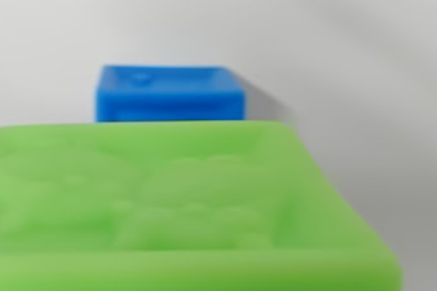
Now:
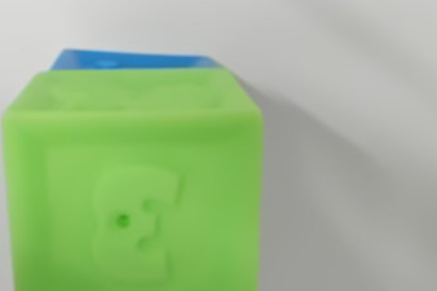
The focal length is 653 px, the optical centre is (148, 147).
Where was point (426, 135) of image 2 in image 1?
[410, 128]
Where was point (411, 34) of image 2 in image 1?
[395, 44]
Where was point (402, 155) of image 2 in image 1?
[391, 146]
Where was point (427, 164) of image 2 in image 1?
[412, 153]
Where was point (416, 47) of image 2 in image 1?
[399, 54]
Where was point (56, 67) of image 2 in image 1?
[102, 83]
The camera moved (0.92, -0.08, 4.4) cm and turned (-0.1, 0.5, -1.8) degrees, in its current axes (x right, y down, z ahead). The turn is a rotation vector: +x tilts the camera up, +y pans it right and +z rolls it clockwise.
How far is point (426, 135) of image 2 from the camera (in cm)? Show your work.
In image 1: (410, 128)
Lens distortion: small
Without the rotation = (410, 128) rotated by (0.1, -0.5, 1.8) degrees = (404, 135)
Shift in x = 404 - 426 = -22 px
Pixels from centre = 404 - 148 = 256 px
Depth = (focal length × move right - pixels from centre × move ahead) / shift = (653 × 0.92 - 256 × 4.4) / (-22) = (600.76 - 1126.4) / (-22) = -525.64 / (-22) = 23.9 cm
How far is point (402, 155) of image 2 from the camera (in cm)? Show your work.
In image 1: (391, 146)
Lens distortion: small
Without the rotation = (391, 146) rotated by (0.1, -0.5, 1.8) degrees = (384, 152)
Shift in x = 384 - 402 = -18 px
Pixels from centre = 384 - 148 = 236 px
Depth = (focal length × move right - pixels from centre × move ahead) / shift = (653 × 0.92 - 236 × 4.4) / (-18) = (600.76 - 1038.4) / (-18) = -437.64 / (-18) = 24.3 cm
